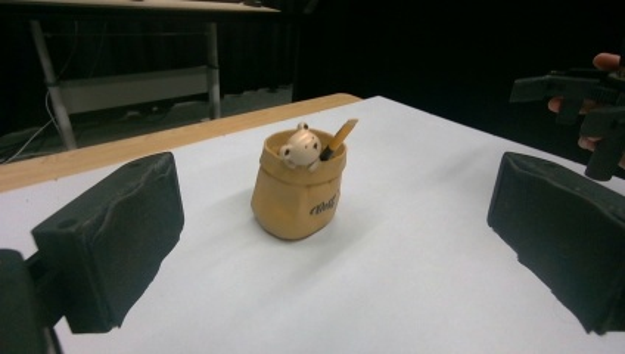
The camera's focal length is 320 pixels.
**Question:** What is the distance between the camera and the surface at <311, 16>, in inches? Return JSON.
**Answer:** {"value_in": 56.4}

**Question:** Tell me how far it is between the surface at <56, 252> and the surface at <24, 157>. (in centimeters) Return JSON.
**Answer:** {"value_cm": 196.3}

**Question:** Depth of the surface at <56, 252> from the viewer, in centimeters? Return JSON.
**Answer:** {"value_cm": 5.5}

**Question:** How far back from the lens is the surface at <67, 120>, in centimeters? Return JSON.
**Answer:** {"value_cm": 138.2}

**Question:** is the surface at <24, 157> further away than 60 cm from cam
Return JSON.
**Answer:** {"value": true}

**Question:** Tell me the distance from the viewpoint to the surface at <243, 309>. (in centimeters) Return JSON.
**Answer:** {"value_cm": 22.8}

